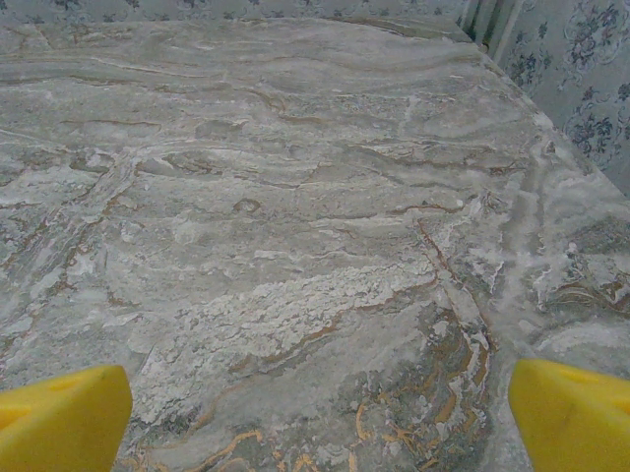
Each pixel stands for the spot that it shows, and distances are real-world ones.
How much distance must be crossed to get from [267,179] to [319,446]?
14.9cm

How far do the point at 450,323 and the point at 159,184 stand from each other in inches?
6.93

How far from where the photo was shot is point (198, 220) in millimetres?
209

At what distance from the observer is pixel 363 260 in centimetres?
19.7

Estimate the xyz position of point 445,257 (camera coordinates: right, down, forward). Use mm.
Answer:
(67, 11, 200)

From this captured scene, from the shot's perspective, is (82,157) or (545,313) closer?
(545,313)

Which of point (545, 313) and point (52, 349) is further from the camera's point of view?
point (545, 313)

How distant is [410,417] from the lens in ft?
0.488

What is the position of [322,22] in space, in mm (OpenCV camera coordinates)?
(6, -219, 390)

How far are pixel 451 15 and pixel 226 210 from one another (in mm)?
379

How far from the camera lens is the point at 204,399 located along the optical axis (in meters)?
0.149

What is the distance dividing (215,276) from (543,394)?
14.4cm

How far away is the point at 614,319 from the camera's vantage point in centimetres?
18.1

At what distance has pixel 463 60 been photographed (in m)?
0.348

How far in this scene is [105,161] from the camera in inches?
9.32

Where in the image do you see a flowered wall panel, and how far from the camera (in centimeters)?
(581,69), 33.6 centimeters

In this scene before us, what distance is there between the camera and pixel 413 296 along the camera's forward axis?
0.605ft

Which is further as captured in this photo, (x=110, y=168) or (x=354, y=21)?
(x=354, y=21)
